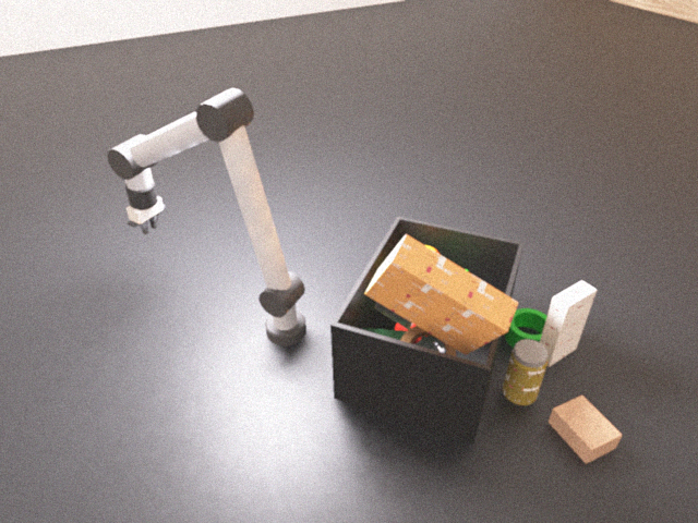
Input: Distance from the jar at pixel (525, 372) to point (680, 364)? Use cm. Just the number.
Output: 42.4
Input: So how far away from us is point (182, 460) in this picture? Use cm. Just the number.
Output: 104.8
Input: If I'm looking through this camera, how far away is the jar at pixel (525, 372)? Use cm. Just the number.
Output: 107.4
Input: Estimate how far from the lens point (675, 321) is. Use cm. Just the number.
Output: 132.9
